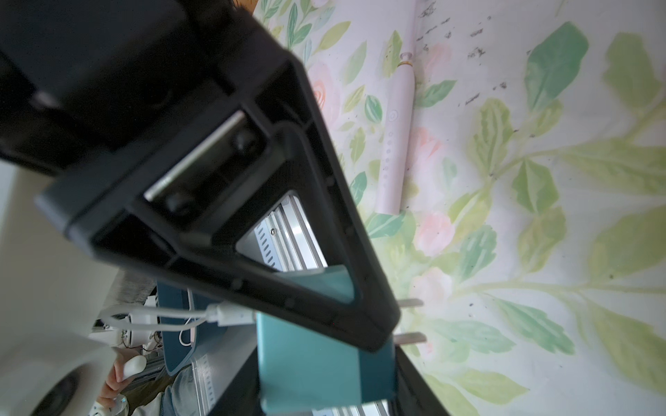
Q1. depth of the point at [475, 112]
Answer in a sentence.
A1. The camera sees the point at [475, 112] at a depth of 19.6 centimetres.

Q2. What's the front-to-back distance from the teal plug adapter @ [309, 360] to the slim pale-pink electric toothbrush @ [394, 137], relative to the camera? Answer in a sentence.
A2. Subtracting the depth of the teal plug adapter @ [309, 360] from that of the slim pale-pink electric toothbrush @ [394, 137] gives 15.1 centimetres.

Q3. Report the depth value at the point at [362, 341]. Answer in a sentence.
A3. The camera is separated from the point at [362, 341] by 7.1 centimetres.

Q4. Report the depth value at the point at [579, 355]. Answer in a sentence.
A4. The z-distance from the camera to the point at [579, 355] is 15.2 centimetres.

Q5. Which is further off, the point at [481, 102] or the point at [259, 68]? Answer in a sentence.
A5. Of the point at [481, 102] and the point at [259, 68], the one farther from the camera is the point at [481, 102].

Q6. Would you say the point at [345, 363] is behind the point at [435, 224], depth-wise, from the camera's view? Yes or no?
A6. no

